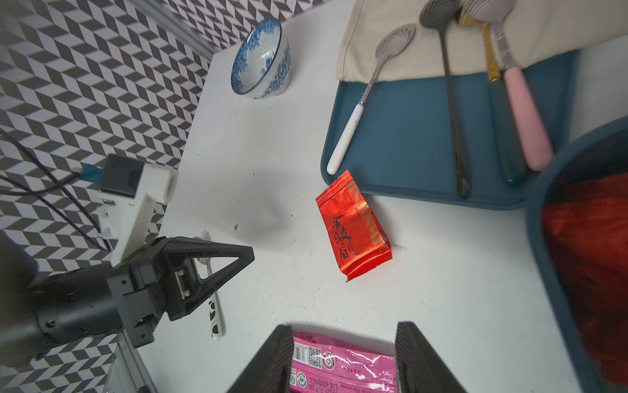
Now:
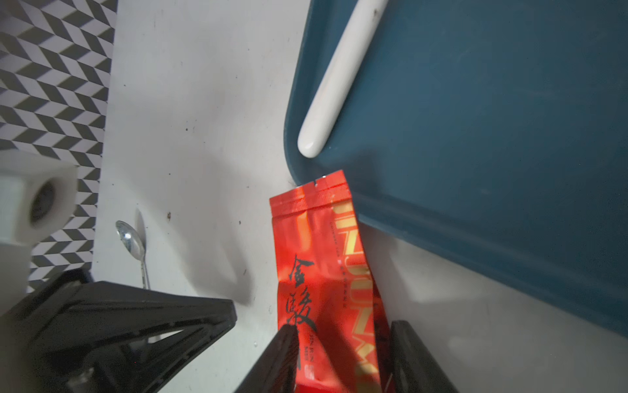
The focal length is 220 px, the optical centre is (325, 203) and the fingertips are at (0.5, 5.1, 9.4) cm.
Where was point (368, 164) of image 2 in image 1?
[359, 173]
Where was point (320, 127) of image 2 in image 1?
[338, 160]
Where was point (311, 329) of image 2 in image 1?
[349, 240]
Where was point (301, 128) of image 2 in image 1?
[328, 162]
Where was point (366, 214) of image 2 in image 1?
[363, 189]
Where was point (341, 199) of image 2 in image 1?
[349, 181]
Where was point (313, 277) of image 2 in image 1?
[344, 220]
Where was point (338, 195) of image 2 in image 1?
[347, 180]
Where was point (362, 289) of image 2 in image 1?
[365, 211]
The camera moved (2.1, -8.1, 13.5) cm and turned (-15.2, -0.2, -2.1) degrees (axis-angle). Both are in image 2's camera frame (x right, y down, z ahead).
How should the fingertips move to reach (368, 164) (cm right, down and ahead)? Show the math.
Match in image 1: (359, 173)
Lens distortion: small
Corrected for the turn = (359, 173) rotated by (15.2, 0.2, 2.1) degrees = (365, 111)
Parallax in y = 111 - 164 = -53 px
Pixels from centre = 111 - 203 = -92 px
Depth = (focal length × move down - pixels from centre × move ahead) / parallax = (220 × (-8.1) - (-92) × 13.5) / (-53) = (-1782 - (-1242)) / (-53) = -540 / (-53) = 10.2 cm
Right of the camera = (x - centre x) × depth / focal length = (368 - 325) × 10.2 / 220 = 2.0 cm
Down from the camera = (y - centre y) × depth / focal length = (164 - 203) × 10.2 / 220 = -1.8 cm
Offset = (right, down, depth) - fingertips = (2.0, -1.8, 10.2) - (0.5, 5.1, 9.4) = (1.5, -6.9, 0.8) cm
Between the fingers? no
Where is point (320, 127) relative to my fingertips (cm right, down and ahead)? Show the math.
Match in image 1: (338, 160)
Lens distortion: small, but non-square pixels can throw off triangulation
Depth by eye ≈ 11.2 cm
Right of the camera ≈ -0.2 cm
Down from the camera ≈ -3.6 cm
Offset = (right, down, depth) - fingertips = (-0.2, -3.6, 11.2) - (0.5, 5.1, 9.4) = (-0.7, -8.7, 1.8) cm
Between the fingers? no
